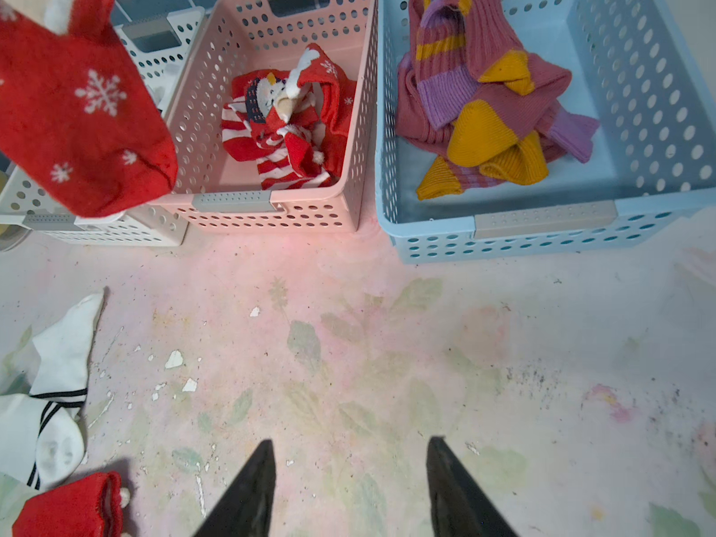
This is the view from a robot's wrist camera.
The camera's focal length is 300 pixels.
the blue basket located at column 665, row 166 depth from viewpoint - 0.223 m.
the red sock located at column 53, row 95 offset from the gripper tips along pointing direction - 0.123 m.
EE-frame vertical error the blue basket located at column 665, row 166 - Up: 0.057 m.
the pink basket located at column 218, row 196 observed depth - 0.273 m.
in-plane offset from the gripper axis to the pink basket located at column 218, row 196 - Left: 0.114 m, up: 0.027 m.
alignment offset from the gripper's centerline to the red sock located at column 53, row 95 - Left: 0.157 m, up: 0.097 m.
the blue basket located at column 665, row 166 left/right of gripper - Right.
